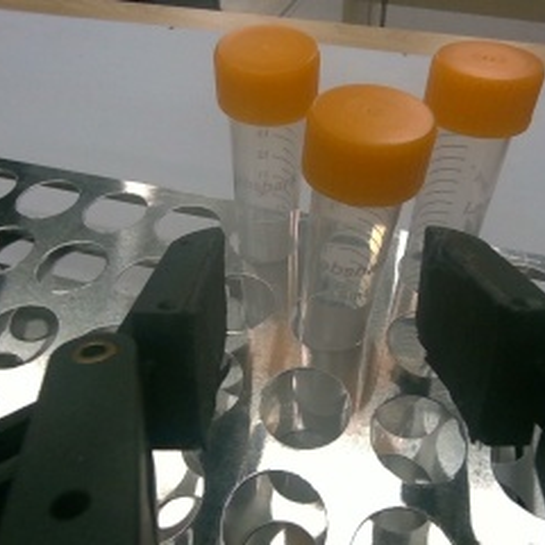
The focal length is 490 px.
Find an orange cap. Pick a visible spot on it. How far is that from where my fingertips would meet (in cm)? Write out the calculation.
Where the fingertips would meet: at (326, 310), depth ≈ 11.2 cm
Orange cap: at (487, 73), depth ≈ 8.8 cm
Forward = object depth - fingertip depth = 8.8 - 11.2 = -2.4 cm
Right of the fingertips ≈ 2.7 cm
Down from the fingertips ≈ -4.4 cm
Straight-line distance = sqrt(forward^2 + right^2 + down^2) = sqrt((-2.4)^2 + 2.7^2 + (-4.4)^2) = 5.7 cm
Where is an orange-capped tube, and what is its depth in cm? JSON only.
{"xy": [371, 126], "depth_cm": 7.5}
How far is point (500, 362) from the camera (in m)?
0.075
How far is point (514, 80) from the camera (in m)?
0.087
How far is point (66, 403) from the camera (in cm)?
6.1
